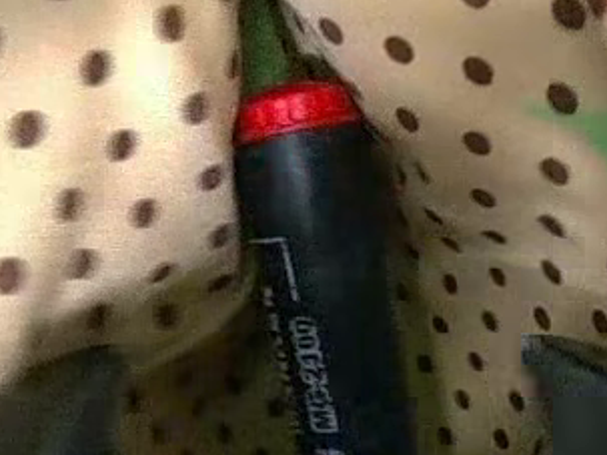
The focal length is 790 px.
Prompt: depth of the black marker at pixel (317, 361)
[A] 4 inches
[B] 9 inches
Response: [A]

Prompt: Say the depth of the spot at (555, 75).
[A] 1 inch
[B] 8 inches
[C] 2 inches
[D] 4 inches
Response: [D]

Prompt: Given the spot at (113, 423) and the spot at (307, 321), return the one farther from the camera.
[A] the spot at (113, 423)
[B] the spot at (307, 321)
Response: [B]

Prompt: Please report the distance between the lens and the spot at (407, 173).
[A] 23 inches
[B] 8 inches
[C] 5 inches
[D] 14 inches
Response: [C]

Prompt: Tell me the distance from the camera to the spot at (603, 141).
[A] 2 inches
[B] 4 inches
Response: [B]

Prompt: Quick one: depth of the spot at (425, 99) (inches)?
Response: 4 inches

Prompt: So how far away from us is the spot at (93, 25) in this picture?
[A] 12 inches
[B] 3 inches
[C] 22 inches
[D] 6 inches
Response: [B]

